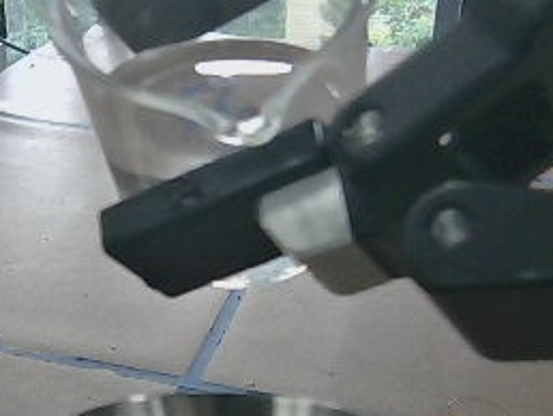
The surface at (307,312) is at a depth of 27.3 in.
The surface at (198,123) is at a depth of 6.0 in.
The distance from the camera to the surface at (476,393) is 24.3 in.
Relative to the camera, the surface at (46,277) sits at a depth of 28.1 in.
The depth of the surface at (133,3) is 6.6 in.
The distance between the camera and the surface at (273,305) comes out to 27.5 in.
